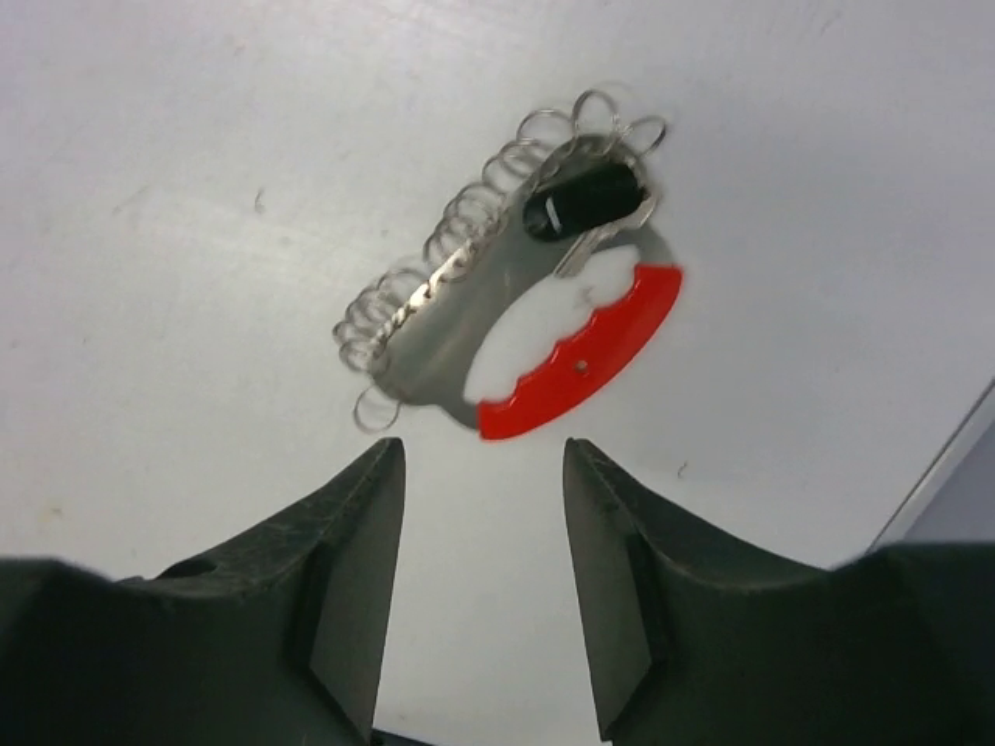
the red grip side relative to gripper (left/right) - right
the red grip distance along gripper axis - 0.10 m
